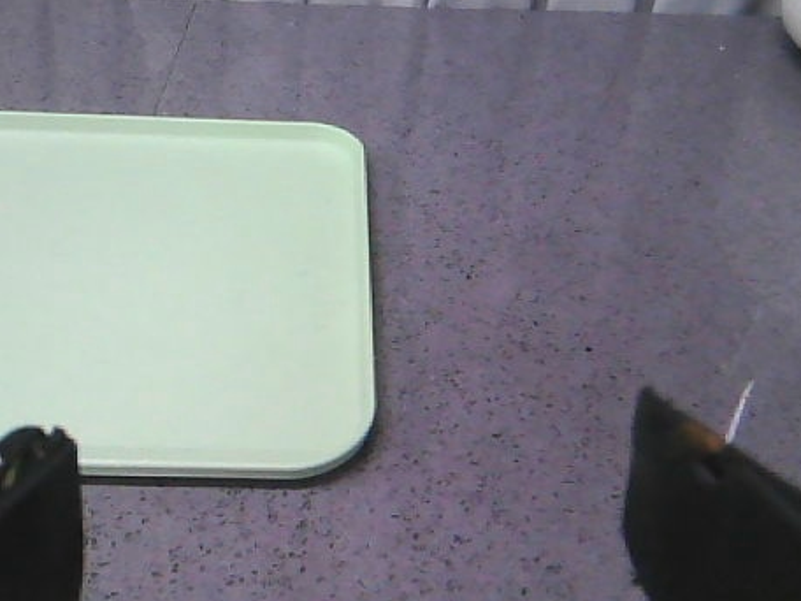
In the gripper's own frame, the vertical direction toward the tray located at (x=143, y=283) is down.
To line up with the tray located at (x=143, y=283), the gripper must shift left.
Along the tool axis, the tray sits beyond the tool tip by 28.5 cm.
